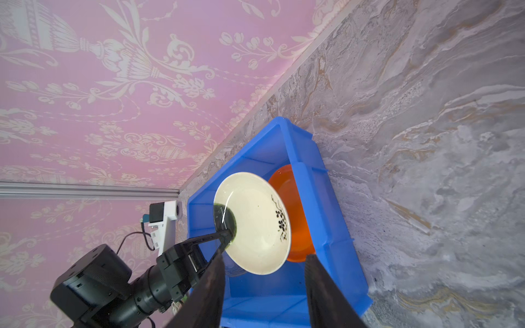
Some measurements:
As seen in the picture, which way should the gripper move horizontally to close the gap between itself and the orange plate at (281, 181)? right
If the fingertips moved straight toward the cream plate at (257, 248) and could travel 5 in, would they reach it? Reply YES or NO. NO
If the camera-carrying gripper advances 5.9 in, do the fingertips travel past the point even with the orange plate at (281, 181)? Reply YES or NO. NO
